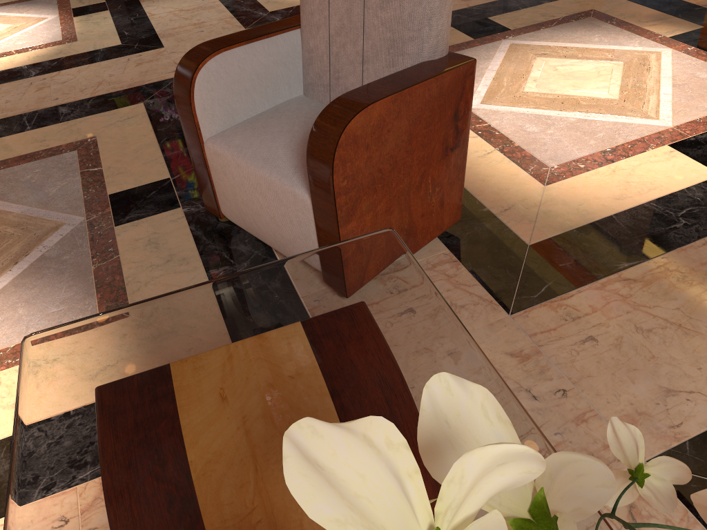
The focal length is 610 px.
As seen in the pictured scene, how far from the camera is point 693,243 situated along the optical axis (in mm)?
1870

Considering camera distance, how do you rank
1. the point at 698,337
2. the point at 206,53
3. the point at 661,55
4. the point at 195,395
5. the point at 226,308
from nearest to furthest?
1. the point at 195,395
2. the point at 226,308
3. the point at 698,337
4. the point at 206,53
5. the point at 661,55

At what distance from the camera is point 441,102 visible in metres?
1.66

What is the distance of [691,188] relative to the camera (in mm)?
2089

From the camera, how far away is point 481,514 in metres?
0.77

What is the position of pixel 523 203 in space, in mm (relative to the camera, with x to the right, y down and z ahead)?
(586, -129, 2107)

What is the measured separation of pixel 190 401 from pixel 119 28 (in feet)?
12.1

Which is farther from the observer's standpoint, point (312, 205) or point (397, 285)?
point (312, 205)

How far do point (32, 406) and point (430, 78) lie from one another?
117cm

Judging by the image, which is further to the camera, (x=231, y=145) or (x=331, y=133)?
(x=231, y=145)

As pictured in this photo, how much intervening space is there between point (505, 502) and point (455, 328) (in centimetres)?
66

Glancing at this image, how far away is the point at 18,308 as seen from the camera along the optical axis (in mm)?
1905

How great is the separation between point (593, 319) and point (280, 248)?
3.02ft

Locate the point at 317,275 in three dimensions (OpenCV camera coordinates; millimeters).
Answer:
(-67, 65, 1156)

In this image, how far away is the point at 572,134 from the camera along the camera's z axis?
8.02 feet

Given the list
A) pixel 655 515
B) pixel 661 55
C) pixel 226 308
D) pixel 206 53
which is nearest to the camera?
pixel 226 308

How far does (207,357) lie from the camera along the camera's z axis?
1.02 m

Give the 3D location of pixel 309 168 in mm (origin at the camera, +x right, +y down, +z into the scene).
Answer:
(-110, -180, 1534)

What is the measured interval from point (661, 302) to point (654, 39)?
1.97m

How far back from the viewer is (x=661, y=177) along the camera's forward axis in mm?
2157

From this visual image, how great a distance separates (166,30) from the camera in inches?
153

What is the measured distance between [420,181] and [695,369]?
847mm

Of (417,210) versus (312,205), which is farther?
(417,210)
